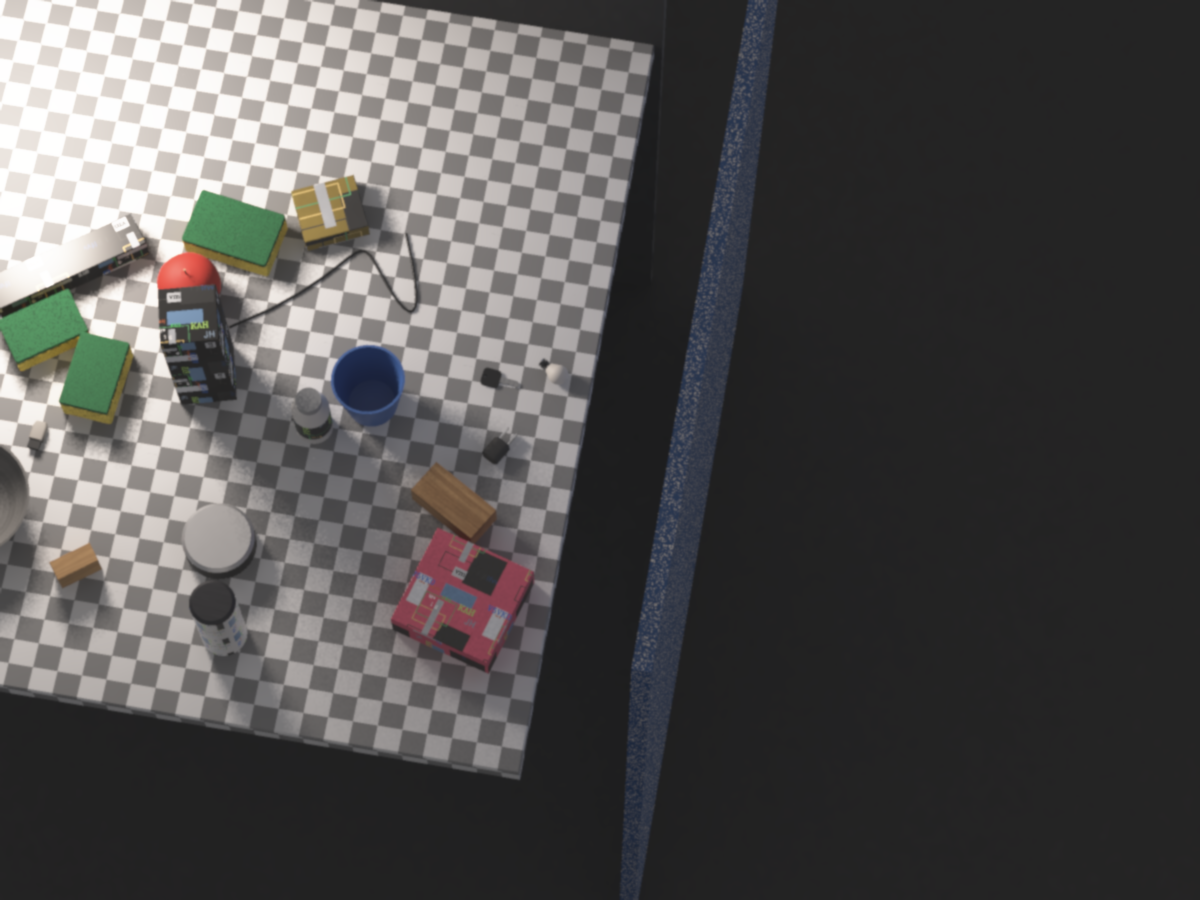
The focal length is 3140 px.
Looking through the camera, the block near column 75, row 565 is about 364 centimetres away.
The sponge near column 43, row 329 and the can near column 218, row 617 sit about 47 centimetres from each other.
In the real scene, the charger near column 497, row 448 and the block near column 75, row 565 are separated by 51 centimetres, point to point.
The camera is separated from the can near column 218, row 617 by 352 centimetres.
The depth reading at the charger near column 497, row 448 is 371 centimetres.
